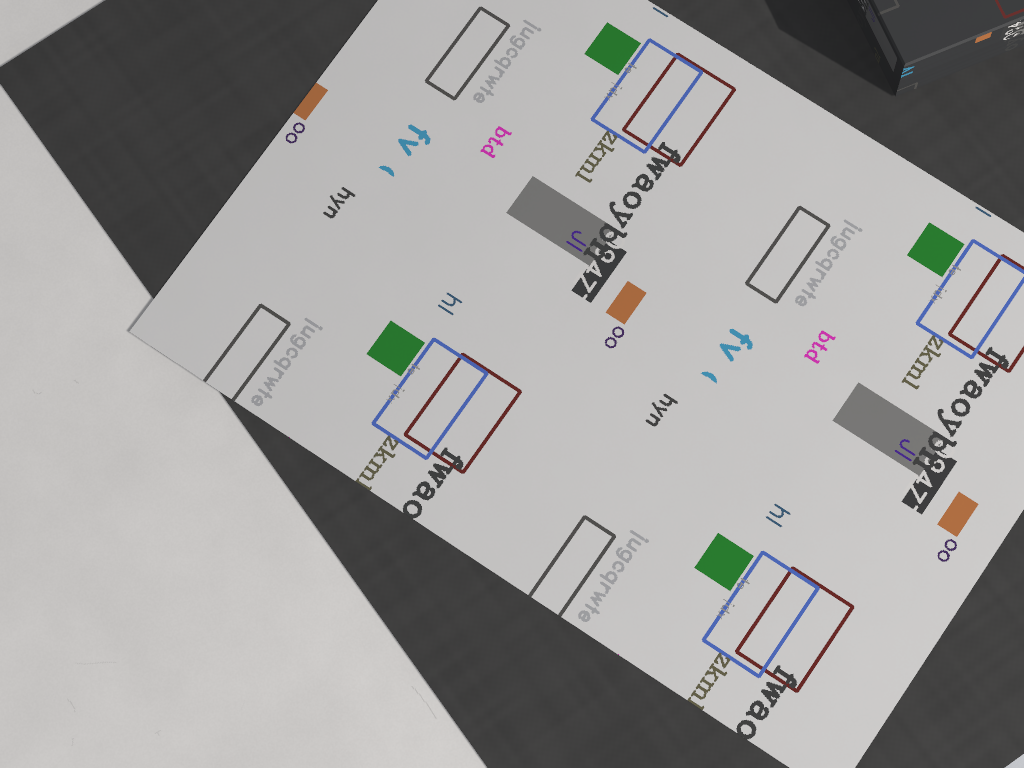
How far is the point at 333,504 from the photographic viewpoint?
111.6 centimetres

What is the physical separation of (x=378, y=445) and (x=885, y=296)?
0.188 metres

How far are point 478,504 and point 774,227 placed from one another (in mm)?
147

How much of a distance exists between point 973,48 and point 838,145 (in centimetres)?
5.9

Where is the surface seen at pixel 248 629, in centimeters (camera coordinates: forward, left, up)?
(110.3, 9.1, -8.5)

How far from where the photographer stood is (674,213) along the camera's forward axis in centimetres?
114.7

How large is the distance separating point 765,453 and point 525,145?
0.470 feet

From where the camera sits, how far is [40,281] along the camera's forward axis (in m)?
1.141

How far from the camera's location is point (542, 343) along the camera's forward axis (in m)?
1.133

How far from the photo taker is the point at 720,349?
1.132 meters

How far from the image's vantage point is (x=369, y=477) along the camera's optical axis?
111.9 cm

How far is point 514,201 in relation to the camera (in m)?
1.149

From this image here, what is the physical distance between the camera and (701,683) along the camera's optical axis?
1.097 metres

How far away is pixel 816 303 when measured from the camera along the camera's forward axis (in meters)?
1.137

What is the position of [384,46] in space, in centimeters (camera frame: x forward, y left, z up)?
(116.7, 4.7, 12.3)

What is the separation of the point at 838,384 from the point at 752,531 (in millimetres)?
62

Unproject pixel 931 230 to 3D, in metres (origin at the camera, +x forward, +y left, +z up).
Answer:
(1.145, -0.150, 0.055)

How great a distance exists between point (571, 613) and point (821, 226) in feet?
0.552
